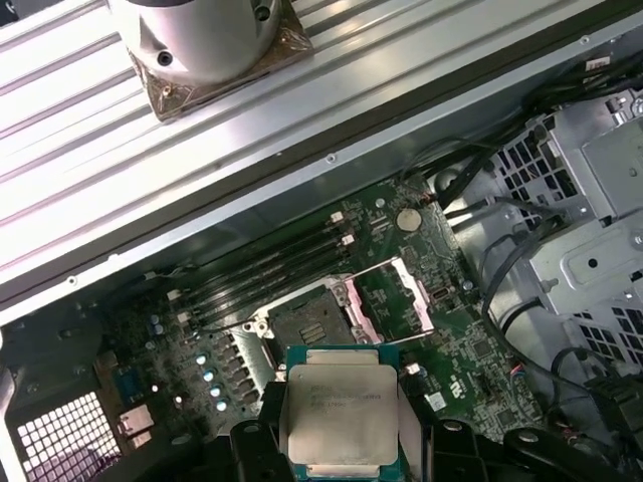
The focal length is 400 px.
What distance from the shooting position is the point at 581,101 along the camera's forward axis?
0.855ft

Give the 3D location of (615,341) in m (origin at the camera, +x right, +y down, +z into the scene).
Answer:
(0.223, 0.073, 0.296)

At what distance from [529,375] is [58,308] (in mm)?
363

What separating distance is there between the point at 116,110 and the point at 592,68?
39.0 centimetres

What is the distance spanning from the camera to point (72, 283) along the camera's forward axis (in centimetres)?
19.1

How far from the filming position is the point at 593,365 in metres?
0.337

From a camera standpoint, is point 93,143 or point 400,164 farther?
point 93,143

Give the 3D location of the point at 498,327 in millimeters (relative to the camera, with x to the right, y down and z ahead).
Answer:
(147, 68, 325)

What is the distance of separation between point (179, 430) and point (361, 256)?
0.208 metres

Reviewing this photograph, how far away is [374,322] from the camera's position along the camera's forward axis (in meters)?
0.332

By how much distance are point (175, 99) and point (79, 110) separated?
97 millimetres

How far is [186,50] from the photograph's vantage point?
323mm

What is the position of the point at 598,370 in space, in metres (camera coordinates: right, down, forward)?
(0.236, 0.106, 0.334)

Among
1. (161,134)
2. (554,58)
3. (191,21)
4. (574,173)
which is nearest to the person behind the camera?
(554,58)

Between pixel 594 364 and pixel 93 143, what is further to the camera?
pixel 93 143

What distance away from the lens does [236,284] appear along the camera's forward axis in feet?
1.100

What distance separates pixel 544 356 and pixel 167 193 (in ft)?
1.197

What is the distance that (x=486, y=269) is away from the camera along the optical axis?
1.139 ft

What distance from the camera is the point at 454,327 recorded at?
0.330 m

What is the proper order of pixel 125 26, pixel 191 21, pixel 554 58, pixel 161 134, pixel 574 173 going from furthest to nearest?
pixel 161 134 → pixel 125 26 → pixel 191 21 → pixel 574 173 → pixel 554 58

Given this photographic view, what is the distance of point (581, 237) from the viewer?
25.3cm

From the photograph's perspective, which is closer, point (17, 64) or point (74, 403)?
point (74, 403)

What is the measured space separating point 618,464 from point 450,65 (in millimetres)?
351
